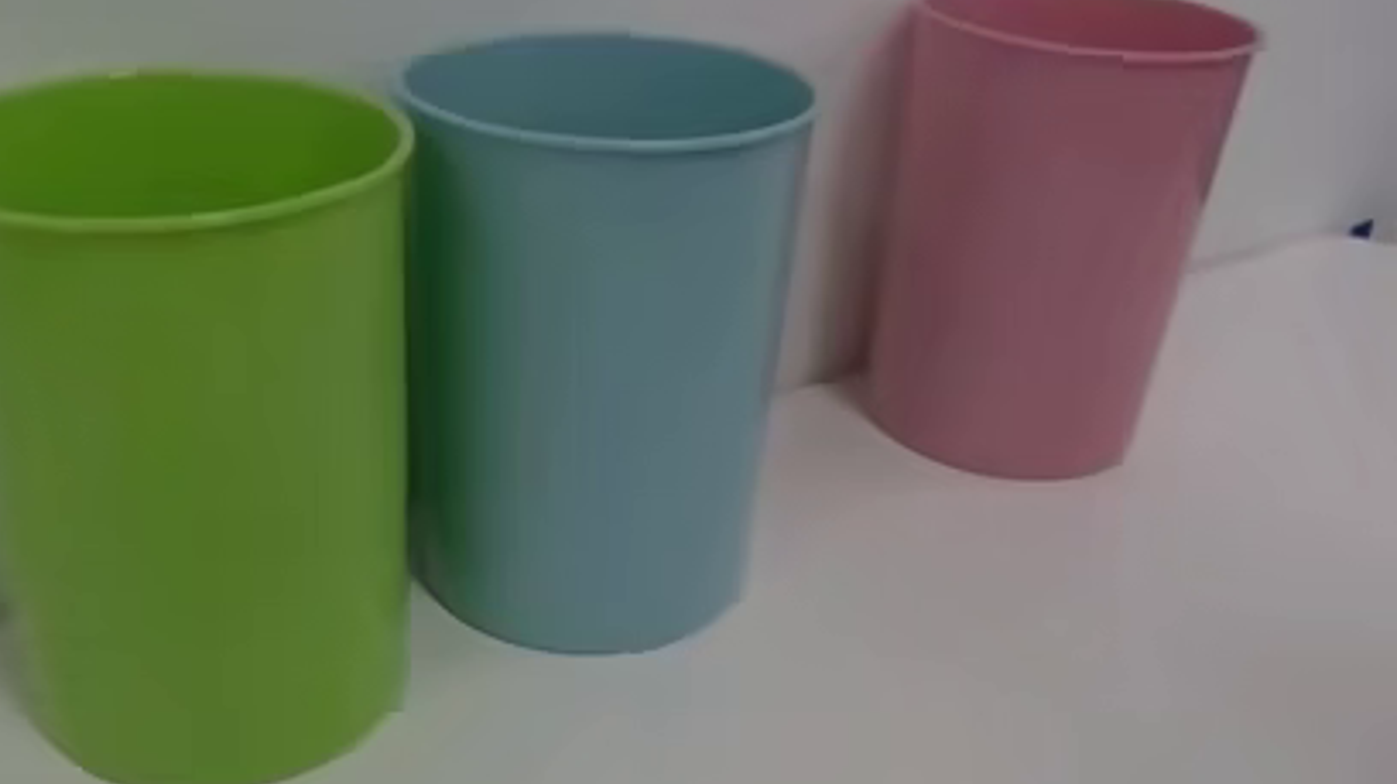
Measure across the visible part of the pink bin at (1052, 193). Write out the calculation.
Actual size ≈ 14.3 cm
Edges: (894, 209), (1185, 250)
Size in pixels = √((1185 - 894)² + (250 - 209)²) = 294 px
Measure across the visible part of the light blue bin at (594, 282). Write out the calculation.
Actual size ≈ 26.5 cm
Edges: (607, 35), (607, 648)
Size in pixels = 648 - 35 = 613 px
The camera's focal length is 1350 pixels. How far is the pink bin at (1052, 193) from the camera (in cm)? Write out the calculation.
Depth = focal length · actual size / size in pixels = 1350 · 14.3 / 294 = 65.7 cm
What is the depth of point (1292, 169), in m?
0.949
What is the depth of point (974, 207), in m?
0.652
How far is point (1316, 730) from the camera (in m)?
0.538
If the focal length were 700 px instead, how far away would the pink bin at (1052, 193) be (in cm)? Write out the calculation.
Depth = focal length · actual size / size in pixels = 700 · 14.3 / 294 = 34.0 cm
